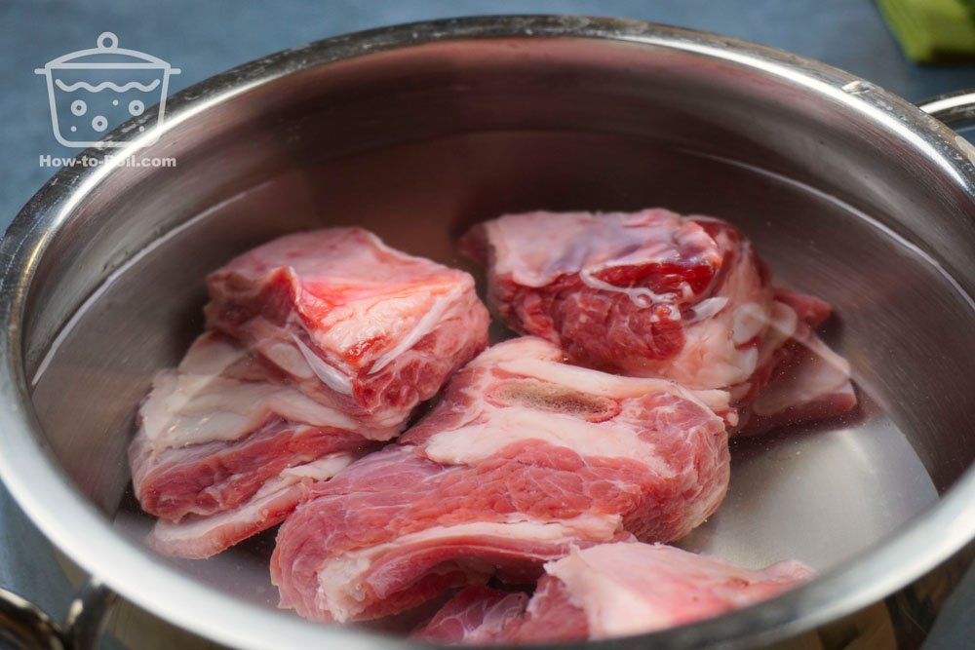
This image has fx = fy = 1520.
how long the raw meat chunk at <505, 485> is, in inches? 4.0 in
